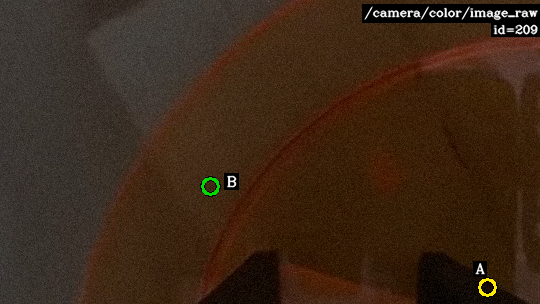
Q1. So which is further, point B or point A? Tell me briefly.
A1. Probably point B.

